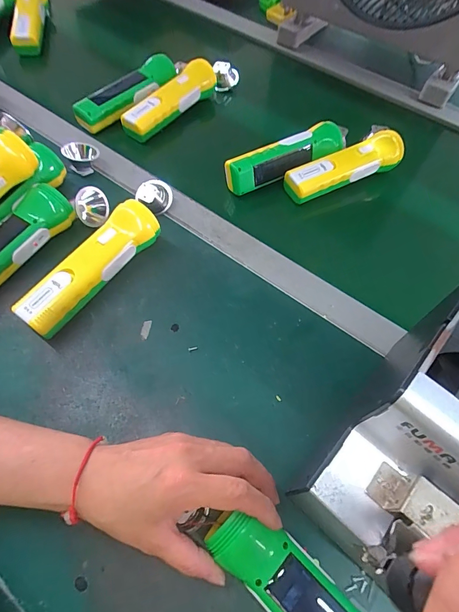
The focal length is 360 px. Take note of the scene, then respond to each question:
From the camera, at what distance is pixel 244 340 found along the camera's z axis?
36.3 centimetres

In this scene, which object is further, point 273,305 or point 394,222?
point 394,222

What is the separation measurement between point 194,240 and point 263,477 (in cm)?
27.0

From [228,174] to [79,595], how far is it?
43.7 centimetres

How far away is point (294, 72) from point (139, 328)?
626mm

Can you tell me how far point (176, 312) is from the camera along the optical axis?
374 mm

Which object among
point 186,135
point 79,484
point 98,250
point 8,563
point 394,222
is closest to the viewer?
point 79,484

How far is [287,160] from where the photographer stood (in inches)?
18.57

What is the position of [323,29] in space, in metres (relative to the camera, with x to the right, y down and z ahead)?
(0.185, -0.545, 0.709)

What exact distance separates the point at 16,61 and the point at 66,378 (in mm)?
612

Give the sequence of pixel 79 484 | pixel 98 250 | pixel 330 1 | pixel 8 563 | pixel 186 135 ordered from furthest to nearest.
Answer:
pixel 330 1 > pixel 186 135 > pixel 98 250 > pixel 8 563 > pixel 79 484

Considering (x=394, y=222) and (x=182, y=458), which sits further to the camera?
(x=394, y=222)

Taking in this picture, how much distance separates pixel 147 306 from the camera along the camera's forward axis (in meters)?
0.376

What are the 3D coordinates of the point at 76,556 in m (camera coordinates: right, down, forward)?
(-0.114, 0.188, 0.269)

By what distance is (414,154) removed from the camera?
2.266 feet

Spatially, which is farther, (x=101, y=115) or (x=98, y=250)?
(x=101, y=115)

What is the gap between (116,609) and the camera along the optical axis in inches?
10.07

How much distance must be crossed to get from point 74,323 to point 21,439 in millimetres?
137

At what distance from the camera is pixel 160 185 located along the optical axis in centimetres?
43.0

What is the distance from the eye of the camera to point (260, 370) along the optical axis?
34.8 centimetres

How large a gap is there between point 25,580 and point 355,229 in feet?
2.715

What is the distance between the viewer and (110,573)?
0.265 meters

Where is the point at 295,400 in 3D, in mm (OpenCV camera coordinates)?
(62, 89, 337)
